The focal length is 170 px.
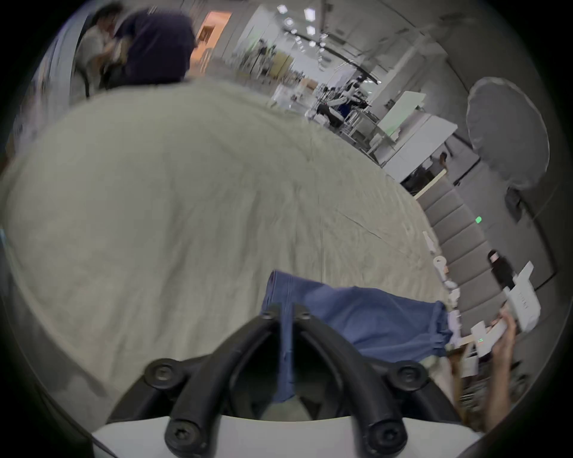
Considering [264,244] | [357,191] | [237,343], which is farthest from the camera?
[357,191]

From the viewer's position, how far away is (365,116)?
10.466ft

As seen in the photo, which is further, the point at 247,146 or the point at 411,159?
the point at 411,159

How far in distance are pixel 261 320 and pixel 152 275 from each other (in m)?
0.13

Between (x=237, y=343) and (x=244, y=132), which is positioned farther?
(x=244, y=132)

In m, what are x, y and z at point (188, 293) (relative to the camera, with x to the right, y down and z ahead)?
(-0.098, 0.064, 0.145)

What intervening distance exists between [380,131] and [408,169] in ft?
5.77

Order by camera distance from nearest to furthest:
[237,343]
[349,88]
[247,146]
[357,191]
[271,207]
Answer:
[237,343] < [271,207] < [247,146] < [357,191] < [349,88]

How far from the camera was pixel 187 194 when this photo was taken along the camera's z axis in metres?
0.21

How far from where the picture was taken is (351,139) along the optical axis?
3442 mm

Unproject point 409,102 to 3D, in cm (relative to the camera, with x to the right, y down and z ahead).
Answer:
(282.6, -293.2, 248.3)

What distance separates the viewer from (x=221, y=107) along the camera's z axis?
0.42 m

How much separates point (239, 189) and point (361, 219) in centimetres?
31.0

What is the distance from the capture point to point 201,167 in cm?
24.6

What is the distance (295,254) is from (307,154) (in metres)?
0.35

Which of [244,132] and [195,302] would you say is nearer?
[195,302]

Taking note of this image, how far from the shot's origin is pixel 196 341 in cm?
12.3

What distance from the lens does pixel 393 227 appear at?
1.695ft

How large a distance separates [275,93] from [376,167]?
368.7cm

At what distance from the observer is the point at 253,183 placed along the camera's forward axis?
28.4cm

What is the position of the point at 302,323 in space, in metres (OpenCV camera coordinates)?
(0.008, 0.049, 0.081)

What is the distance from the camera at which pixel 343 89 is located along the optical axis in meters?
2.90

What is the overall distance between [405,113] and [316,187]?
422.7 cm
